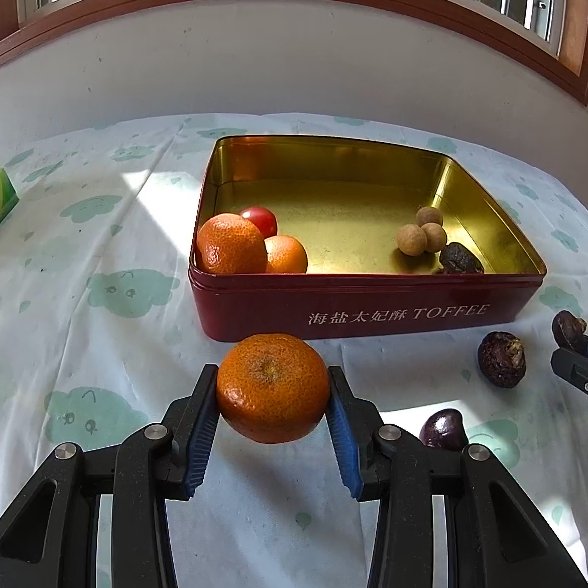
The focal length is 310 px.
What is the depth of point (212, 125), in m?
0.395
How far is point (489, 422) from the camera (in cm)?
13.7
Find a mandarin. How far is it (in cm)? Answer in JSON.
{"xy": [273, 391], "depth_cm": 9.4}
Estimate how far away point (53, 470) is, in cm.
5.4
